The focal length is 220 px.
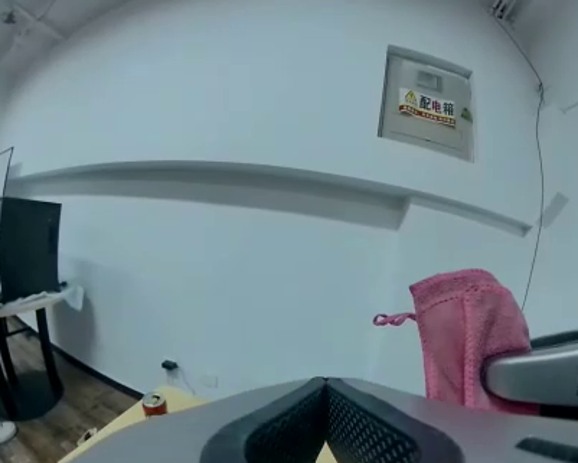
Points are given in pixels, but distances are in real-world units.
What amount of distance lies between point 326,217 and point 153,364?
132.6 centimetres

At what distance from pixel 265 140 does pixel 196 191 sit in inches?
18.60

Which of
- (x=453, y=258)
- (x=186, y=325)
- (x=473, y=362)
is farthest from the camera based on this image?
(x=186, y=325)

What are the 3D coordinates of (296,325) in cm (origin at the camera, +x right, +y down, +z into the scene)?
(2.7, 44.6, 97.4)

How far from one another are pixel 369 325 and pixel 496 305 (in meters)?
0.939

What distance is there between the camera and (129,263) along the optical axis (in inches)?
46.40

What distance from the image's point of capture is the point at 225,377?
1.007 meters

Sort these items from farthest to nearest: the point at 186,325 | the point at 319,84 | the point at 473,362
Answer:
the point at 186,325 > the point at 319,84 > the point at 473,362

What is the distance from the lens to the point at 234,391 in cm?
99.1

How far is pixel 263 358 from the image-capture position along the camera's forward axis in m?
0.984

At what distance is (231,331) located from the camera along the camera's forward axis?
102.9cm

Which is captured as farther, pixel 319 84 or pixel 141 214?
pixel 141 214

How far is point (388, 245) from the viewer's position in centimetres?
95.1

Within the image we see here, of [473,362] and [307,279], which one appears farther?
[307,279]

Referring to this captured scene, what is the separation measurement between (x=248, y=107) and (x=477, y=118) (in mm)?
1087

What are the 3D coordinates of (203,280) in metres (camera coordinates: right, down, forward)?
(-0.442, 0.241, 1.083)

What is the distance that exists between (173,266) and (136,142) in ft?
2.309

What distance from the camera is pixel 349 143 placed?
870 millimetres

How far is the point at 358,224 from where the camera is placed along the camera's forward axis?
99.0 centimetres

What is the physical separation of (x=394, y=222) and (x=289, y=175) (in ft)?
1.770

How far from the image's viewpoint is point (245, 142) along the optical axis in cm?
94.8

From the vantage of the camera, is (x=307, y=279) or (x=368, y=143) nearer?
(x=368, y=143)

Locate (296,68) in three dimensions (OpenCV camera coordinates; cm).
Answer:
(1.3, -78.6, 95.7)
